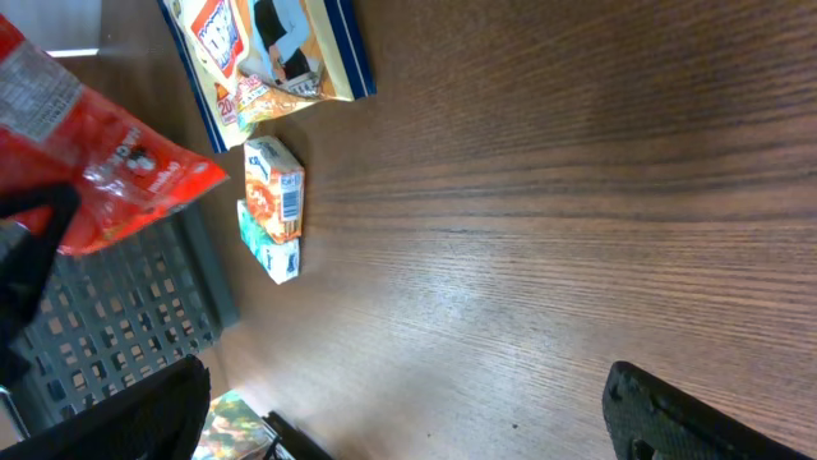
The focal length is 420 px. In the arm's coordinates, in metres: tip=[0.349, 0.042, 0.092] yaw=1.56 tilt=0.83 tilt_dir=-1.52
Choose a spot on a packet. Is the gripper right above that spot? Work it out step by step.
Packet: at (273, 171)
Going straight down, the gripper lands at: (607, 239)
Gap right in the image ≈ -0.234 m
Gap up in the image ≈ -0.029 m (measured parallel to the ground, though from here the point appears above the landing spot)
Image right, in the arm's axes = (cos(yaw), sin(yaw)) = (cos(1.56), sin(1.56)) = (0.011, 1.000)
Image up, in the arm's axes = (-sin(yaw), cos(yaw)) = (-1.000, 0.011)
Move = gap right × image right + gap up × image up = -0.234 × (0.011, 1.000) + (-0.029) × (-1.000, 0.011) = (0.026, -0.234) m
Goal = tip + move = (0.349, 0.042) + (0.026, -0.234) = (0.375, -0.192) m
Distance to move = √(0.026² + (-0.234)²) = 0.235 m
Lined up (within 0.02 m)? 0.235 ≥ 0.02, so no
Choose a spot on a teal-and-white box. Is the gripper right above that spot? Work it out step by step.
Teal-and-white box: at (278, 256)
Going straight down, the gripper lands at: (607, 239)
Gap right in the image ≈ -0.258 m
Gap up in the image ≈ -0.114 m
Image right, in the arm's axes = (cos(yaw), sin(yaw)) = (cos(1.56), sin(1.56)) = (0.011, 1.000)
Image up, in the arm's axes = (-sin(yaw), cos(yaw)) = (-1.000, 0.011)
Move = gap right × image right + gap up × image up = -0.258 × (0.011, 1.000) + (-0.114) × (-1.000, 0.011) = (0.111, -0.259) m
Goal = tip + move = (0.349, 0.042) + (0.111, -0.259) = (0.460, -0.217) m
Distance to move = √(0.111² + (-0.259)²) = 0.282 m
Lined up (within 0.02 m)? 0.282 ≥ 0.02, so no
